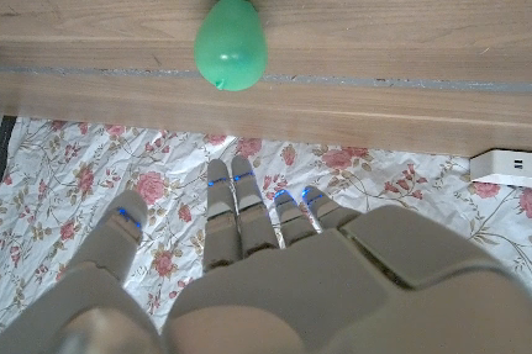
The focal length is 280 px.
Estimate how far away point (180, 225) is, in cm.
66.1
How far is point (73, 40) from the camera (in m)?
0.379
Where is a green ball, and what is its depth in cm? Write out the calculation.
Pixel: (231, 56)
Opposite edges: (200, 28), (267, 62)
Size in the image = √((267 - 200)² + (62 - 28)²) = 75 px
Actual size ≈ 6.7 cm
Depth = focal length · actual size / size in the image = 280 · 6.7 / 75 = 25.0 cm
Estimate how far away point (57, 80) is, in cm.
52.0
